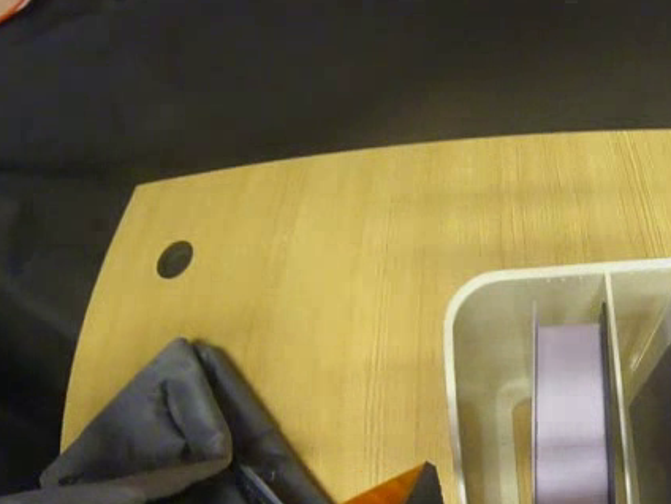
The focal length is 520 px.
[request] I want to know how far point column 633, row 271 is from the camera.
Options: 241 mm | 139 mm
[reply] 241 mm
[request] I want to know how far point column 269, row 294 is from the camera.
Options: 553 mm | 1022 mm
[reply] 553 mm
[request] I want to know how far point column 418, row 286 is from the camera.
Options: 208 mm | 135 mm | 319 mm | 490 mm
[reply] 490 mm
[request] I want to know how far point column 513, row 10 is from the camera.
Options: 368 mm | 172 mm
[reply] 368 mm
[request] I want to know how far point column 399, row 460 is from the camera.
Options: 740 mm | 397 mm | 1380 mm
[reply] 397 mm
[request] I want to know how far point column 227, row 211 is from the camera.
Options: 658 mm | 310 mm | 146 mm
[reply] 658 mm
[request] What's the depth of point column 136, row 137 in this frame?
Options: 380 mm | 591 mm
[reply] 591 mm
